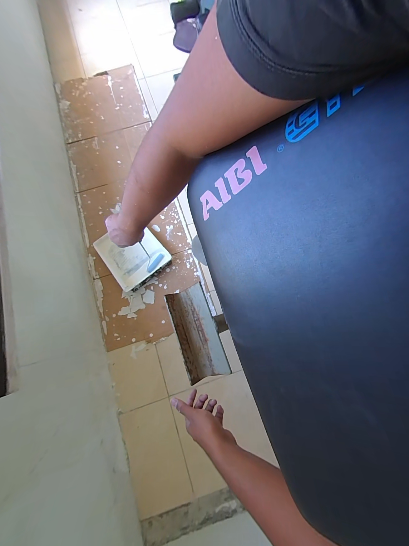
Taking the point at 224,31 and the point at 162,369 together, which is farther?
the point at 162,369

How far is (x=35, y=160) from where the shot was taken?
112.3cm

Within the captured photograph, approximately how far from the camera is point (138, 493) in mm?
827

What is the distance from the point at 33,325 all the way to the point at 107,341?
1.018ft

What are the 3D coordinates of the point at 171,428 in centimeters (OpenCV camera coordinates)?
(-14.9, 70.8, 91.8)

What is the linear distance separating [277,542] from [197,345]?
24.4cm

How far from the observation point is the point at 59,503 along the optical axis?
24.64 inches

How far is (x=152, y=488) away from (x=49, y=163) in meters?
1.734

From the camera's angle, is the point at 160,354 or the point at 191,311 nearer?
the point at 191,311

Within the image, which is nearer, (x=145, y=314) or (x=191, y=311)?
(x=191, y=311)

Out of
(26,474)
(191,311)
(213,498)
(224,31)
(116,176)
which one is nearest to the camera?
(224,31)

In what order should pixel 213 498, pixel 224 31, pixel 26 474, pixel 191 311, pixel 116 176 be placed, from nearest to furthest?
pixel 224 31 → pixel 191 311 → pixel 26 474 → pixel 213 498 → pixel 116 176

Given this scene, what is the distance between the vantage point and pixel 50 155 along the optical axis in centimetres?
122.1

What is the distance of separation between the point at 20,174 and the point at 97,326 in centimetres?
87.5

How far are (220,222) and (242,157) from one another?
0.244 feet

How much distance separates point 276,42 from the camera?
13.8 centimetres

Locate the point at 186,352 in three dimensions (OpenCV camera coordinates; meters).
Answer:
(-0.030, 0.129, 0.326)

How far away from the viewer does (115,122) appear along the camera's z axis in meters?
1.352

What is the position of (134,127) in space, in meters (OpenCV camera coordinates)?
(-0.465, -0.969, 1.337)

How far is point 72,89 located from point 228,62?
200.4 centimetres

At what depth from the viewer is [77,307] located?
989 mm

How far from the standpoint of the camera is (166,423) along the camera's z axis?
0.920 meters

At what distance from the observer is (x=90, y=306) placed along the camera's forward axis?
102.9 cm
